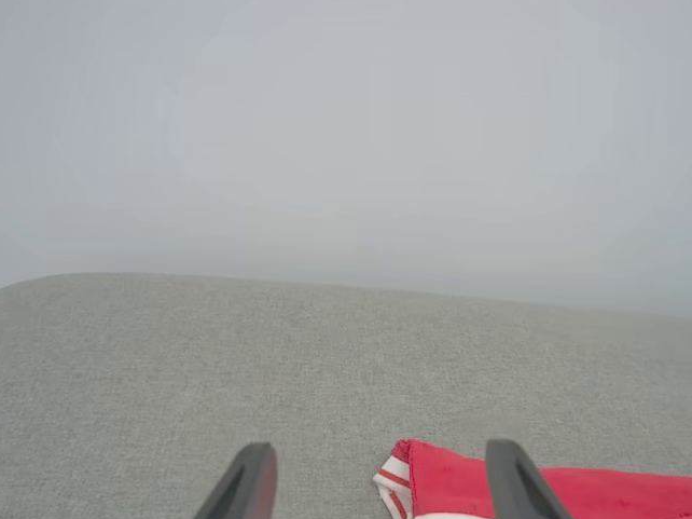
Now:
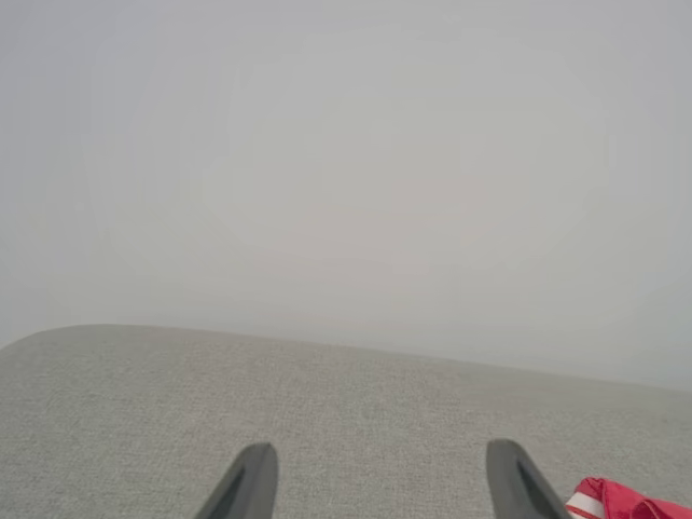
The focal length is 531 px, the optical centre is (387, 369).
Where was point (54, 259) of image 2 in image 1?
[5, 193]
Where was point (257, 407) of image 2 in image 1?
[253, 377]
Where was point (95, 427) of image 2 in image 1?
[89, 415]
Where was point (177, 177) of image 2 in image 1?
[131, 95]
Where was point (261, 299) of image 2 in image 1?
[238, 227]
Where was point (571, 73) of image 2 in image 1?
out of view
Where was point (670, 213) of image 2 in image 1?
[676, 121]
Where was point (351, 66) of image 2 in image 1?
out of view
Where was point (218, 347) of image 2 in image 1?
[202, 303]
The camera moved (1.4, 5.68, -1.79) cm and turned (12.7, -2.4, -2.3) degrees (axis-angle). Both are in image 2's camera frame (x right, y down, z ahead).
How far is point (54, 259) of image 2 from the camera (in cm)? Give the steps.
Match in image 1: (5, 193)
Lens distortion: too large to triangulate
Estimated depth ≈ 64.0 cm
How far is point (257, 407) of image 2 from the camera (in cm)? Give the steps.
Match in image 1: (253, 377)
Lens distortion: small
Without the rotation = (253, 377) rotated by (-12.7, 2.4, 2.3) degrees = (271, 491)
Shift in y = 491 − 407 = 84 px
Pixels from centre = 491 − 369 = 122 px
Depth = (focal length × move down − pixels from centre × move ahead) ÷ shift = (531 × 5.68 − 122 × (-1.79)) ÷ 84 = (3016.08 − (-218.38)) ÷ 84 = 3234.46 ÷ 84 = 38.5 cm
